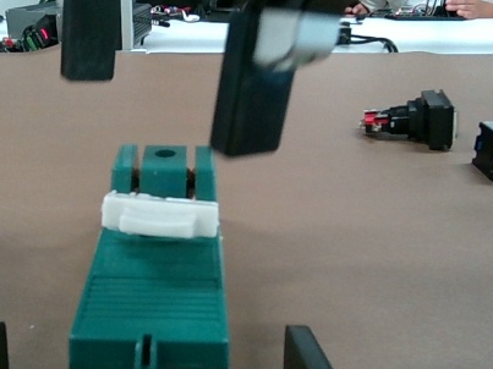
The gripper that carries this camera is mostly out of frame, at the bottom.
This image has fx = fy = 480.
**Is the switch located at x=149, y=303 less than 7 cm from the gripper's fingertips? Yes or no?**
Yes

